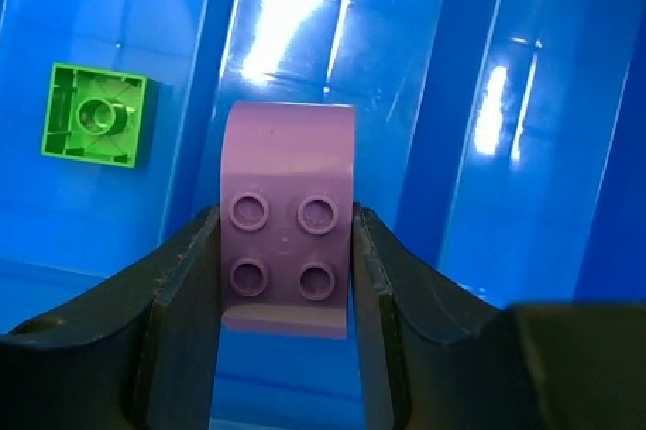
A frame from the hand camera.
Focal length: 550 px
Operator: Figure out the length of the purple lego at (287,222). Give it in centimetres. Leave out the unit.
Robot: 5.8
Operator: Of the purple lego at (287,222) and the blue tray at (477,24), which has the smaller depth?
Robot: purple lego
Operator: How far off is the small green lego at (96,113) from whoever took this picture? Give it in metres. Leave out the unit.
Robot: 0.191
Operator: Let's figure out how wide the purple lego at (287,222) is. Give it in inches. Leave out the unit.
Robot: 1.2
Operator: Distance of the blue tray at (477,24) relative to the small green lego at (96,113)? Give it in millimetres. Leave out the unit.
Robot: 130
